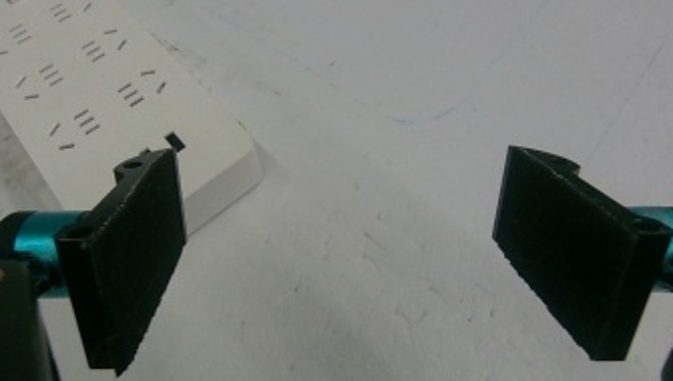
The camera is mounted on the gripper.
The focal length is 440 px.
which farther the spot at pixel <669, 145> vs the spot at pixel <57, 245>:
The spot at pixel <669, 145>
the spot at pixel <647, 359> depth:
19 centimetres
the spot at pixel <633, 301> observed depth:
8 centimetres
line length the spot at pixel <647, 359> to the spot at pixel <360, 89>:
19 centimetres
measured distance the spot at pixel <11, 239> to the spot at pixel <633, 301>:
11 centimetres
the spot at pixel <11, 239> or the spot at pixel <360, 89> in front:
The spot at pixel <11, 239>
